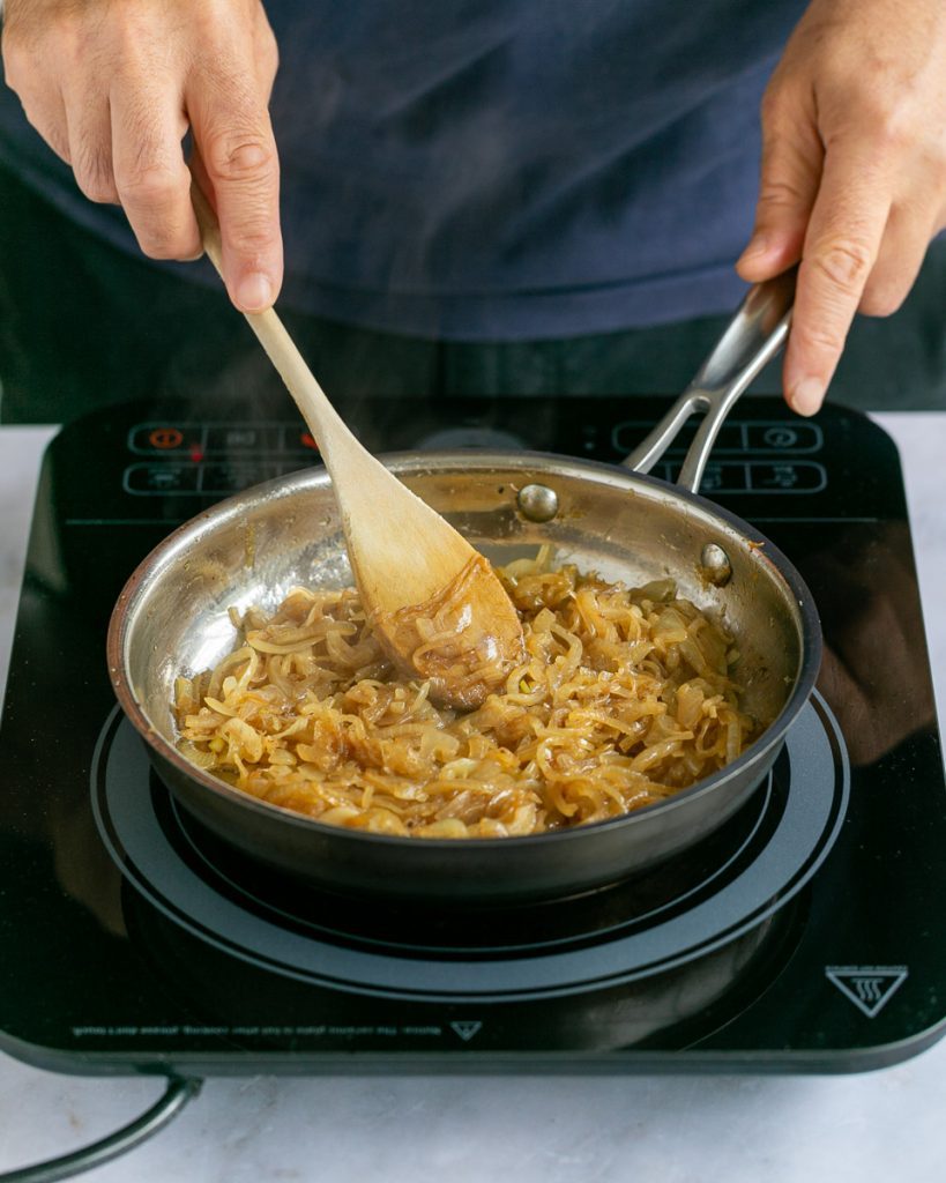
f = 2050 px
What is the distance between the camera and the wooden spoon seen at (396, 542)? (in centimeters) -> 70.3
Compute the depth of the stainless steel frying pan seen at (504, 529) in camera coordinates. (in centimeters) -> 75.8
